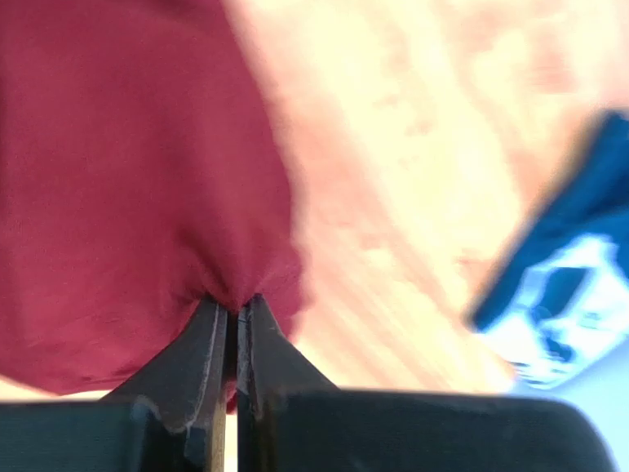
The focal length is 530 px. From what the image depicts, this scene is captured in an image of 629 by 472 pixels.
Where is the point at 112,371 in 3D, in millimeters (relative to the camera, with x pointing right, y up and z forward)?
(-121, -81, 300)

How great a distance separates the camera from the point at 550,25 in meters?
0.414

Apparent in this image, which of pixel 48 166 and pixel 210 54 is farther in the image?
pixel 210 54

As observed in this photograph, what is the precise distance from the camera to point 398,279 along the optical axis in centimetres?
41.8

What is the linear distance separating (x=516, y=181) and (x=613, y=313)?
19.7cm

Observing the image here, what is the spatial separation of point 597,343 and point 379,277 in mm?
285

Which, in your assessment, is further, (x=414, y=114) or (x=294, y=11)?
(x=414, y=114)

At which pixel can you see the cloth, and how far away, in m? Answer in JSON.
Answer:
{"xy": [20, 166], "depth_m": 0.236}

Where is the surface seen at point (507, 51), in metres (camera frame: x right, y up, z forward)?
(0.135, 0.131, 0.399)

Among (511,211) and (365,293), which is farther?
(511,211)

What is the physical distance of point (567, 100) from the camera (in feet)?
1.489

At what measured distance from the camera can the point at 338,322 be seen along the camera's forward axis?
398mm

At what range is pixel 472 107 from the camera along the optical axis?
0.399 m

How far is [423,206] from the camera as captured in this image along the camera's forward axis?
40.6 cm

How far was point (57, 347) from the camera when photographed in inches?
10.97

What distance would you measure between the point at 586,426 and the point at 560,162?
0.481m

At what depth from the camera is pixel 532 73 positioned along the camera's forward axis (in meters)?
0.421

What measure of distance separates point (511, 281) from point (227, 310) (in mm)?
400
